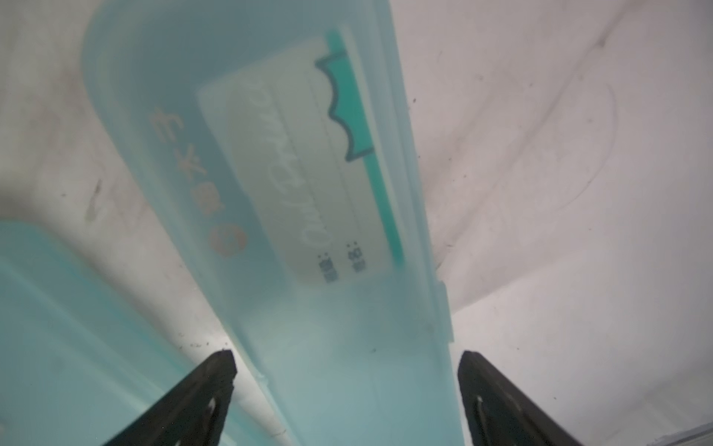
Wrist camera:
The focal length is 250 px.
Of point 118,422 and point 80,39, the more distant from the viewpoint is point 118,422.
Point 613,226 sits 3.9 inches from the camera.
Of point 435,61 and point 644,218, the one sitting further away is point 644,218.
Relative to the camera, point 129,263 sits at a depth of 3.5 inches.
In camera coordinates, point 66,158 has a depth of 2.9 inches.
